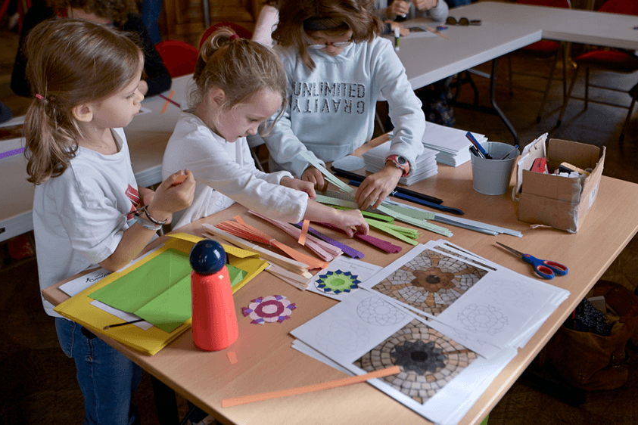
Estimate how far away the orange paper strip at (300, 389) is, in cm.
88.7
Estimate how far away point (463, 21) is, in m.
3.412
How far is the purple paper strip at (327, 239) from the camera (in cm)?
127.2
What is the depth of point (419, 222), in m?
1.353
